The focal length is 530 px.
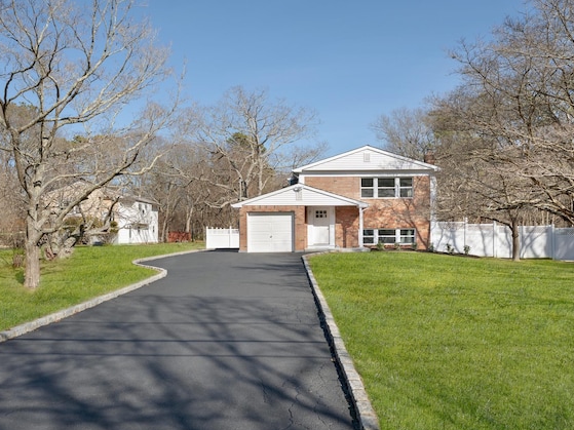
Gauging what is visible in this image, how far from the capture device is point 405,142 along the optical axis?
49.2m

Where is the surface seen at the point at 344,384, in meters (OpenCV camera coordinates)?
(0.62, 1.84, 5.74)

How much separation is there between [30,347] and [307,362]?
13.4 feet

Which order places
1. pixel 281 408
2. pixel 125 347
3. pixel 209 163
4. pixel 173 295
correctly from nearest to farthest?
pixel 281 408, pixel 125 347, pixel 173 295, pixel 209 163

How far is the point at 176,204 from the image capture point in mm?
56049

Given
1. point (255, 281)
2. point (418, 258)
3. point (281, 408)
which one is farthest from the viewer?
point (418, 258)

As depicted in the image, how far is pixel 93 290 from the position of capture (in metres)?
12.7

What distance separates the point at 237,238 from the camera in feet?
119

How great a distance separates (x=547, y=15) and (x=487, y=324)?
33.4 feet

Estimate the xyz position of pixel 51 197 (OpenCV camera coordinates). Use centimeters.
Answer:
(-949, -70, 2158)

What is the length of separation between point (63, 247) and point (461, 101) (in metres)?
17.5

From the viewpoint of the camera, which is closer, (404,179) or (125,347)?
(125,347)

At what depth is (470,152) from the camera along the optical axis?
1867 centimetres

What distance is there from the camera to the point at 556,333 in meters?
7.95

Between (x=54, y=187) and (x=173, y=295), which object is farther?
(x=54, y=187)

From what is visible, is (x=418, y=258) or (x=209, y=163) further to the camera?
(x=209, y=163)

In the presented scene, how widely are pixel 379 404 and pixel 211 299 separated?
24.8 ft

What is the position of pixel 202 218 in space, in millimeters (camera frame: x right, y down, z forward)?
(-9020, 333, 57032)

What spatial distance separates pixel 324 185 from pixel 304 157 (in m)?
17.6

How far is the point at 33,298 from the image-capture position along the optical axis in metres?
11.9

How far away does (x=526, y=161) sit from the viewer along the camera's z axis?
550 inches

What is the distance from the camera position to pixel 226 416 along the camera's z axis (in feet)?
16.1

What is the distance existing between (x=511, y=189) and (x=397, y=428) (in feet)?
46.0
